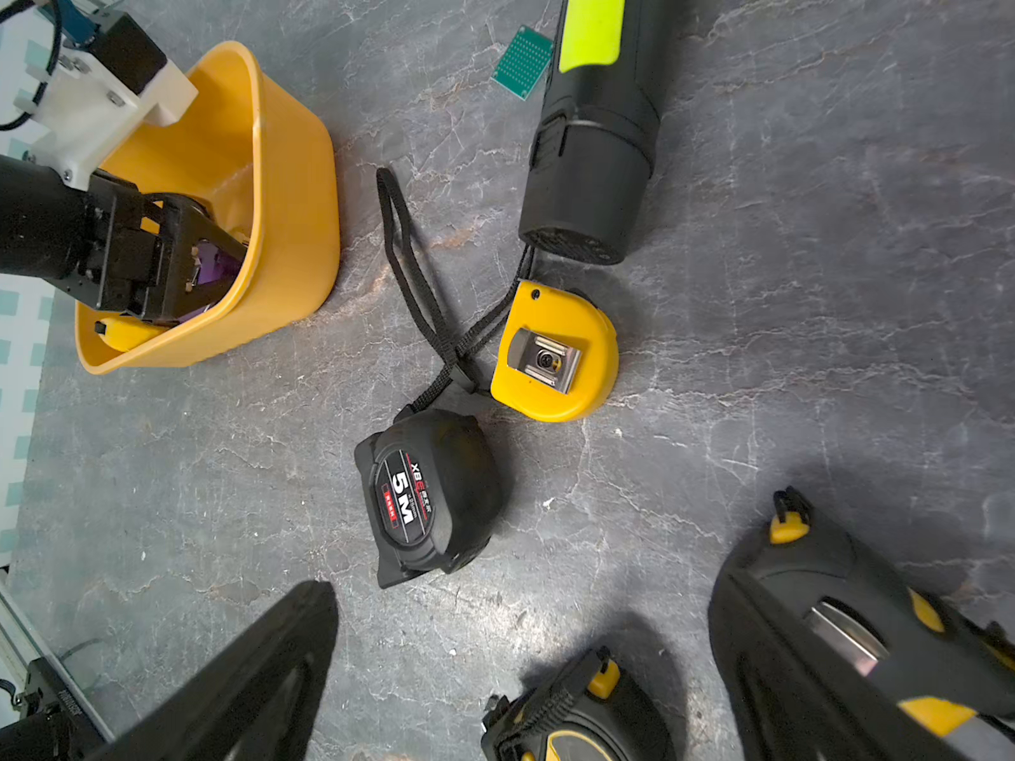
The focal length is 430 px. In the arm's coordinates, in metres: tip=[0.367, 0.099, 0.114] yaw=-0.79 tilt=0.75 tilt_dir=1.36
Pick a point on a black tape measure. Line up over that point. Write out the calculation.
Black tape measure: pixel (584, 719)
Going straight down, the gripper lands at: (633, 525)
Gap right in the picture ~ -0.013 m
Gap up in the picture ~ -0.062 m
Picture right, in the arm's axes = (cos(yaw), sin(yaw)) = (cos(-0.79), sin(-0.79)) = (0.704, -0.710)
Picture up, in the arm's axes = (-sin(yaw), cos(yaw)) = (0.710, 0.704)
Move = gap right * picture right + gap up * picture up = -0.013 * (0.704, -0.710) + (-0.062) * (0.710, 0.704) = (-0.053, -0.034) m
Target = tip + move = (0.367, 0.099) + (-0.053, -0.034) = (0.314, 0.065) m
Length of the move = sqrt((-0.053)**2 + (-0.034)**2) = 0.063 m
Lined up to begin with (within 0.02 m)? 0.063 >= 0.02, so no
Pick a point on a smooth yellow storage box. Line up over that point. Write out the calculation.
Smooth yellow storage box: pixel (258, 168)
Going straight down, the gripper lands at: (633, 525)
Gap right in the picture ~ -0.183 m
Gap up in the picture ~ 0.172 m
Picture right, in the arm's axes = (cos(yaw), sin(yaw)) = (cos(-0.79), sin(-0.79)) = (0.704, -0.710)
Picture up, in the arm's axes = (-sin(yaw), cos(yaw)) = (0.710, 0.704)
Move = gap right * picture right + gap up * picture up = -0.183 * (0.704, -0.710) + 0.172 * (0.710, 0.704) = (-0.007, 0.251) m
Target = tip + move = (0.367, 0.099) + (-0.007, 0.251) = (0.360, 0.350) m
Length of the move = sqrt((-0.007)**2 + 0.251**2) = 0.251 m
Lined up to begin with (within 0.02 m)? 0.251 >= 0.02, so no
